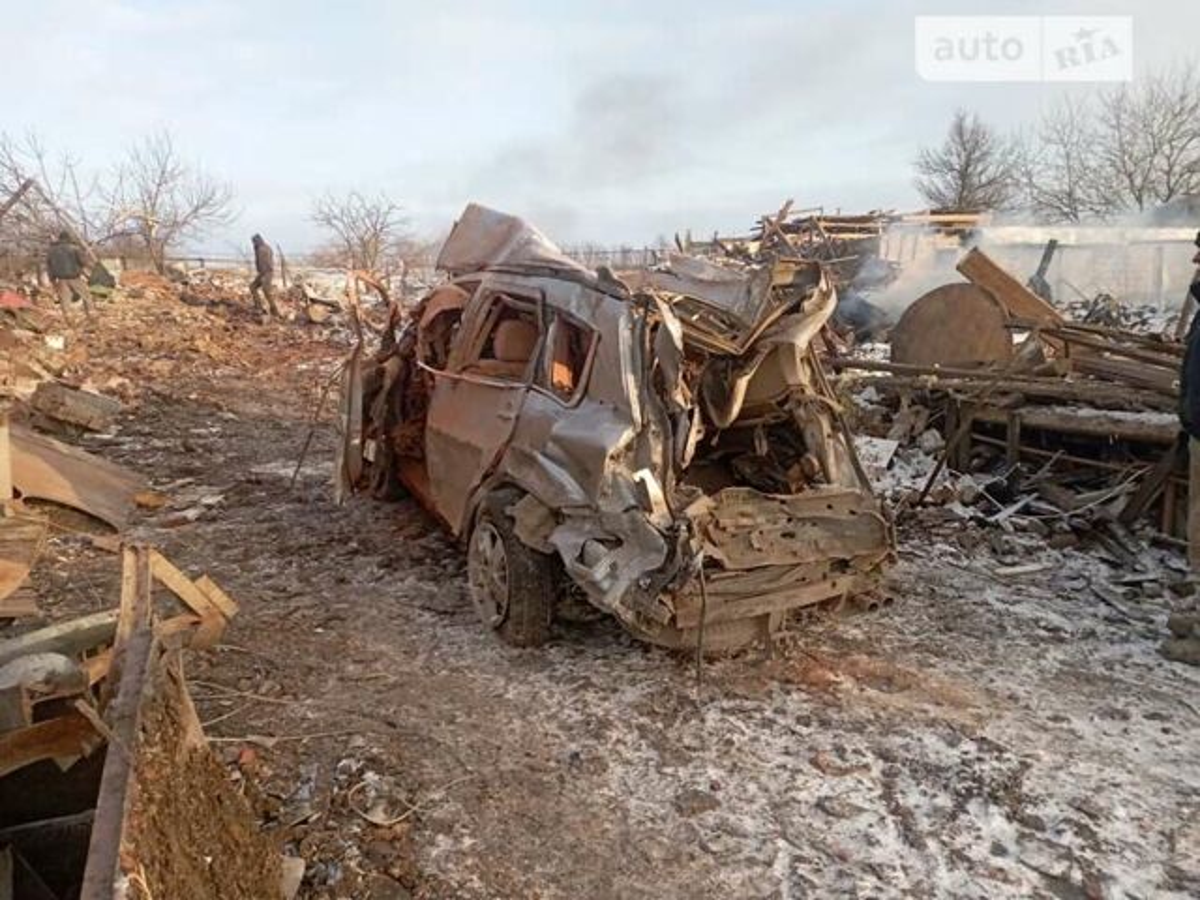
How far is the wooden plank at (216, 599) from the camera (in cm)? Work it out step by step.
Endpoints: (197, 577), (235, 615)
True size ~ 21.9 cm
Size in pixels = sqrt((235 - 197)**2 + (615 - 577)**2) = 54 px
Focal length ~ 860 px
Distance = focal length * true size / size in pixels = 860 * 21.9 / 54 = 348.8 cm
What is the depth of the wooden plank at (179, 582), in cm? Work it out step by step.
Endpoints: (149, 552), (216, 611)
True size ~ 34.4 cm
Size in pixels = sqrt((216 - 149)**2 + (611 - 552)**2) = 89 px
Distance = focal length * true size / size in pixels = 860 * 34.4 / 89 = 332.4 cm
